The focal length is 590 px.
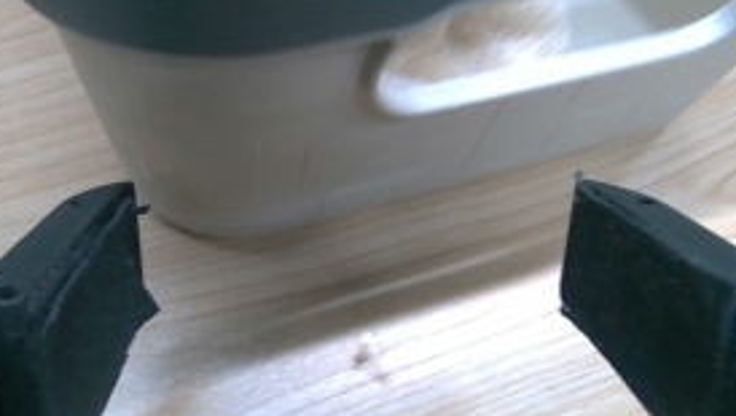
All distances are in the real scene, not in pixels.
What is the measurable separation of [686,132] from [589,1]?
55 mm

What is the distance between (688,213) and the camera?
0.587 ft

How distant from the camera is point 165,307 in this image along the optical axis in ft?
0.448

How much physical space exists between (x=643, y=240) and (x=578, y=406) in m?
0.072

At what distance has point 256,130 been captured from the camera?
0.100 metres

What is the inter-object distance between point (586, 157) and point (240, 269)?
0.108 metres

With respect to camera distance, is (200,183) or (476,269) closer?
(200,183)

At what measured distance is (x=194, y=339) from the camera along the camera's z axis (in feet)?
0.440

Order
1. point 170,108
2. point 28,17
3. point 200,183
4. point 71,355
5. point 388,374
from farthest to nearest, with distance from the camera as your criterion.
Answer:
point 28,17, point 388,374, point 200,183, point 170,108, point 71,355

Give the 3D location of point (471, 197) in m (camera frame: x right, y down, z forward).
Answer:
(0.028, -0.003, 0.168)

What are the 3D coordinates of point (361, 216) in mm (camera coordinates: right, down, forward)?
(-2, 2, 158)

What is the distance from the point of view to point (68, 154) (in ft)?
0.499

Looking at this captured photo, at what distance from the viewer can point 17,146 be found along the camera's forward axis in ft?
0.493

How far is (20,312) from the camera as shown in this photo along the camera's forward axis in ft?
0.195

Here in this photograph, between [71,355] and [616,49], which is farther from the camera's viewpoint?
[616,49]

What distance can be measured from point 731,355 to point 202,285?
4.18 inches

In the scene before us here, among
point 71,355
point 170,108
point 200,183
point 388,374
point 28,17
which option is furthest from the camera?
point 28,17

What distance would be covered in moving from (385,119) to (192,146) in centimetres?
3.7

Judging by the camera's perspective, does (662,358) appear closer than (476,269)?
Yes

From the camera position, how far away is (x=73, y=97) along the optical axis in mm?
161

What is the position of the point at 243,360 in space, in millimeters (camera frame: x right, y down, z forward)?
(-29, 35, 134)

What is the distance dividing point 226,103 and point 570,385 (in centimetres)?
10.6

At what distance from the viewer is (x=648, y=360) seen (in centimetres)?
8.6
